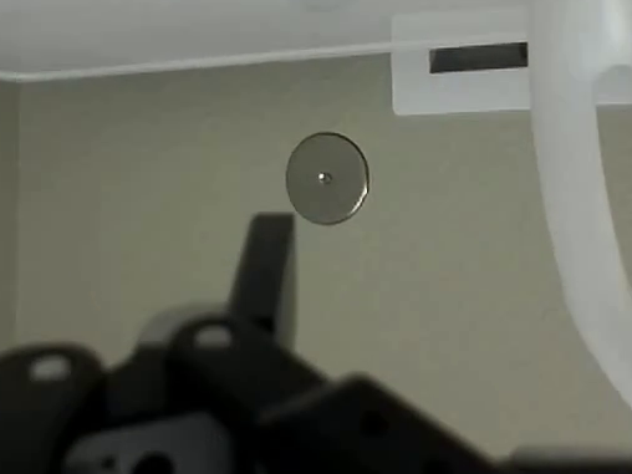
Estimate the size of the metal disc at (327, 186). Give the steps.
Physical size ≈ 9.7 cm
Edges: (327, 133), (327, 224)
Apparent size = 224 - 133 = 91 px
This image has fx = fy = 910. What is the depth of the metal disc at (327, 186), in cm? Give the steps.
Distance from the camera = focal length · physical size / apparent size = 910 · 9.7 / 91 = 97.0 cm
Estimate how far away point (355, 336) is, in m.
0.962
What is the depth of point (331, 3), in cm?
67.6
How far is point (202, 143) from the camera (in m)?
1.026
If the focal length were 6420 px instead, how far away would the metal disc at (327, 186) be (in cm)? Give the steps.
Distance from the camera = focal length · physical size / apparent size = 6420 · 9.7 / 91 = 684.3 cm
